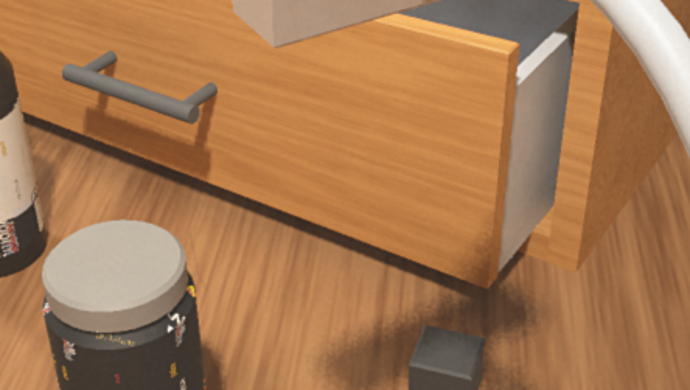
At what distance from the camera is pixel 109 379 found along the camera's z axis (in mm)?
433

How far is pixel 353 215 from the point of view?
0.61 meters

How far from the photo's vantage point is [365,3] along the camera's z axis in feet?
0.99

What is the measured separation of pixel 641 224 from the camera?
0.66m

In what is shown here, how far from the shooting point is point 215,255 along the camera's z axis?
2.078ft

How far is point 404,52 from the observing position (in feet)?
1.74

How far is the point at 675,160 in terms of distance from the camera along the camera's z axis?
0.72 meters

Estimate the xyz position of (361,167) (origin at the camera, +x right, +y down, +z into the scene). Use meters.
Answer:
(0.009, -0.016, 0.584)

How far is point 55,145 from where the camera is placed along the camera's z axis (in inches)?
29.00

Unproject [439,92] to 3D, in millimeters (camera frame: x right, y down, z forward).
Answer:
(46, -51, 530)

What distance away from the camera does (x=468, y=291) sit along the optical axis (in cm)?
60.8
